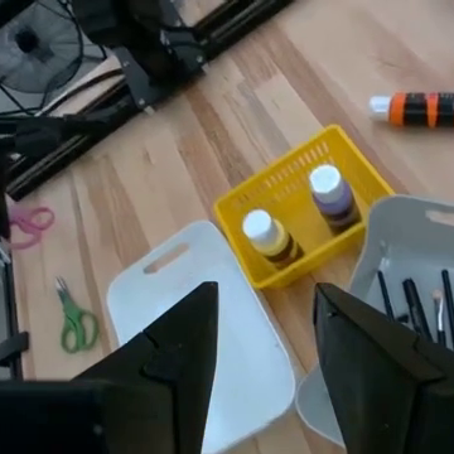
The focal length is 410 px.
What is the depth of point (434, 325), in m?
0.354
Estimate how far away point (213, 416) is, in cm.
40.6
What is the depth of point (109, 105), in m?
0.673
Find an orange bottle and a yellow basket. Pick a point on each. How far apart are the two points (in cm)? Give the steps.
Orange bottle: at (406, 109), depth ~ 42.0 cm
Yellow basket: at (274, 191), depth ~ 45.3 cm
Offset across the image ~ 15.6 cm
Depth offset = 45.3 - 42.0 = 3.3 cm
Total distance = sqrt(offset across the image**2 + depth offset**2) = sqrt(15.6**2 + 3.3**2) = 15.9 cm
